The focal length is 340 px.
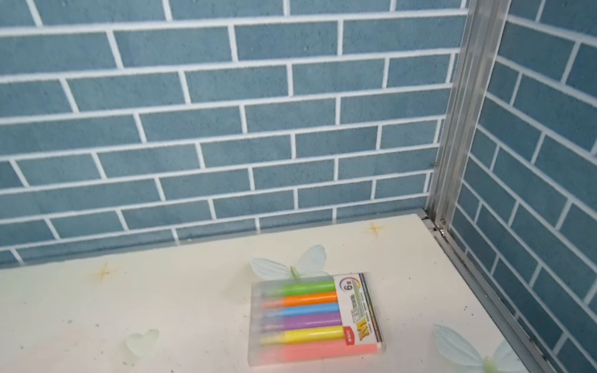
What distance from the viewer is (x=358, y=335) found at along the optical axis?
0.34 meters

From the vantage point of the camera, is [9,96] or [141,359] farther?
[9,96]

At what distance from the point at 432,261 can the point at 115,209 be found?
448 millimetres

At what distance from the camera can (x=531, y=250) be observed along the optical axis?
39.0 centimetres

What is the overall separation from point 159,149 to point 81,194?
0.410 ft

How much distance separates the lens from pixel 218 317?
39.0 cm

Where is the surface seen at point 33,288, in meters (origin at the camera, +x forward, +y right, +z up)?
(0.445, -0.335, -0.124)

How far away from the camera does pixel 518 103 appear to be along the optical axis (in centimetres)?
40.9

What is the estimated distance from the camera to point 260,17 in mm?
423

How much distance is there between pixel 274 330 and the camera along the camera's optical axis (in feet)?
1.16

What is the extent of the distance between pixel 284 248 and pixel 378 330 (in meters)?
0.18

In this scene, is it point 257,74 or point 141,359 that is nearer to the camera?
point 141,359

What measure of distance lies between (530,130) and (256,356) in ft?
1.26

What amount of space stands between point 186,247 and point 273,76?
251 millimetres

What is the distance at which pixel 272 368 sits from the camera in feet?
1.10

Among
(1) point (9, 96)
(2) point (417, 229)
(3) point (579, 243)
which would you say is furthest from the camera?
(2) point (417, 229)

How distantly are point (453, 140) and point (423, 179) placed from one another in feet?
0.26

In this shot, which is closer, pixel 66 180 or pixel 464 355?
pixel 464 355

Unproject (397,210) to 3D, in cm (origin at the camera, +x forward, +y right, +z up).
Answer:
(58.0, 17.2, -4.1)

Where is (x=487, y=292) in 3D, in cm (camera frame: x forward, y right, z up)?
(45.7, 26.8, -14.0)

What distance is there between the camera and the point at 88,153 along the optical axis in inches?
18.17

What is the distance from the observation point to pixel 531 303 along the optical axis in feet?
1.29

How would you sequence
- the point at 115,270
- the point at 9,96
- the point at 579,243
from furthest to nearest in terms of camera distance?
1. the point at 115,270
2. the point at 9,96
3. the point at 579,243
